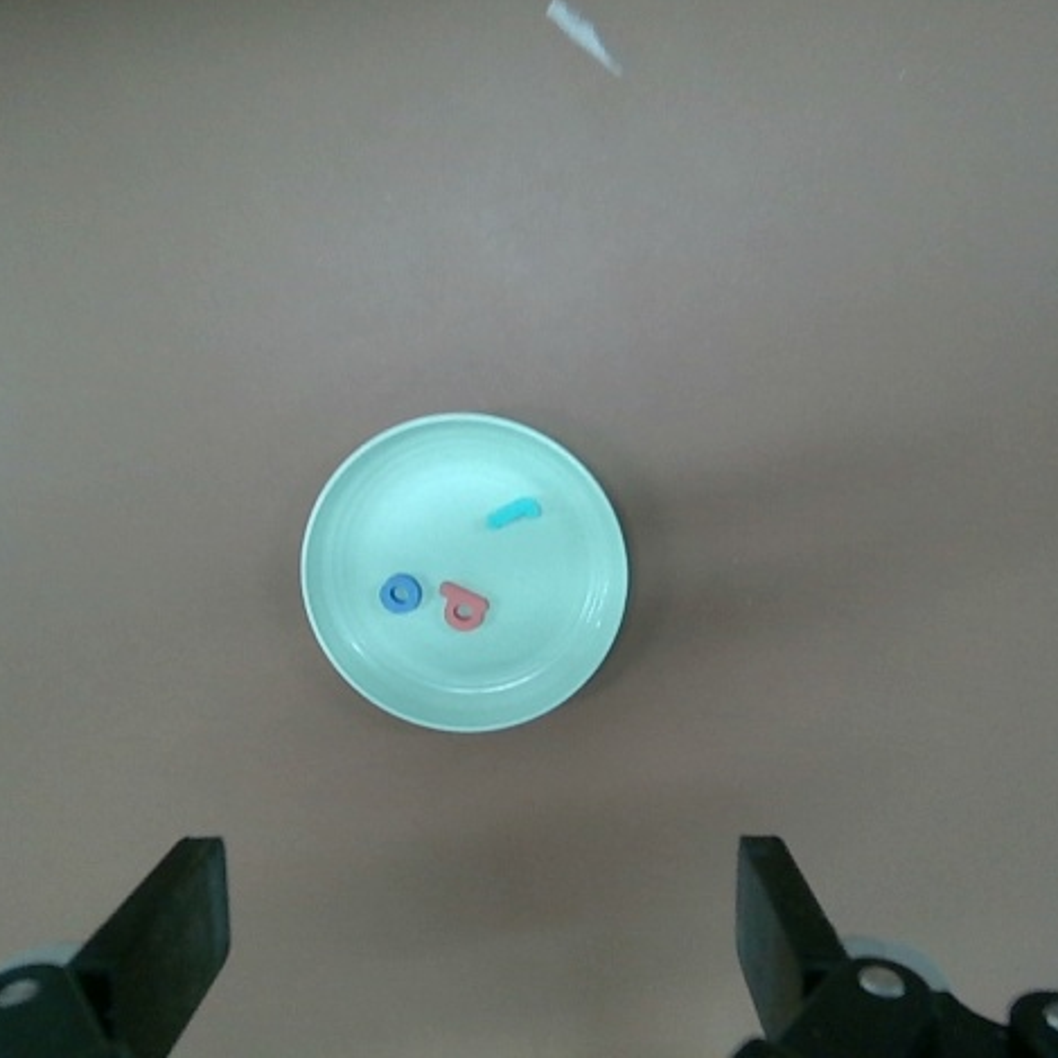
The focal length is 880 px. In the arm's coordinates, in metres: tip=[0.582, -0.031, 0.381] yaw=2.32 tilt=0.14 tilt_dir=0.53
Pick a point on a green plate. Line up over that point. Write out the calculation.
Green plate: pixel (366, 506)
Spot straight below the gripper: (540, 490)
Offset right in the picture: about -0.107 m
Offset up in the picture: about -0.008 m
Picture right, in the arm's axes = (cos(yaw), sin(yaw)) = (cos(2.32), sin(2.32)) = (-0.681, 0.732)
Picture up, in the arm's axes = (-sin(yaw), cos(yaw)) = (-0.732, -0.681)
Move = offset right * picture right + offset up * picture up = -0.107 * (-0.681, 0.732) + (-0.008) * (-0.732, -0.681) = (0.079, -0.073) m
Goal = tip + move = (0.582, -0.031) + (0.079, -0.073) = (0.661, -0.104) m
Distance to move = sqrt(0.079^2 + (-0.073)^2) = 0.108 m
Already lined up (within 0.02 m)? 0.108 >= 0.02, so no
